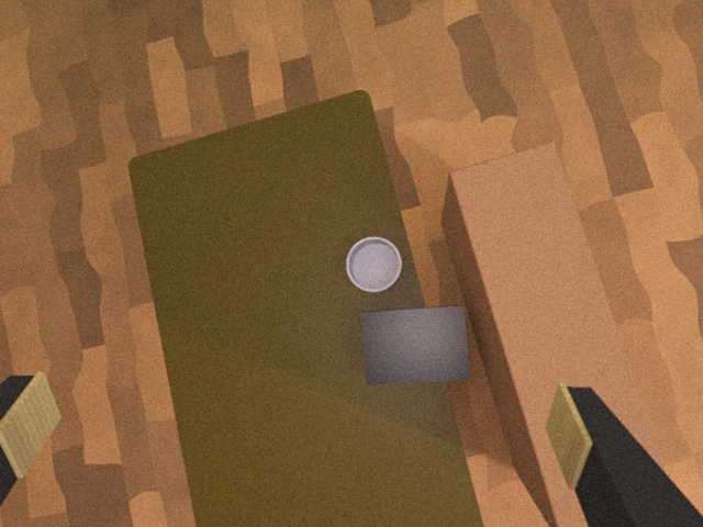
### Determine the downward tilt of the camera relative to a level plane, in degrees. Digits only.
80

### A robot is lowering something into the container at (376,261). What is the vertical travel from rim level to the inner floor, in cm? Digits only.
2.4

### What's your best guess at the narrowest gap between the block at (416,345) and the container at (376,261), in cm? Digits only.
1.6

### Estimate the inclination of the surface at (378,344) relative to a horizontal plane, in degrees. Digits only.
0

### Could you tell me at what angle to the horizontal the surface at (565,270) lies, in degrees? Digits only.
0

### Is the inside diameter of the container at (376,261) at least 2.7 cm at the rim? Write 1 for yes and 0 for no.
1

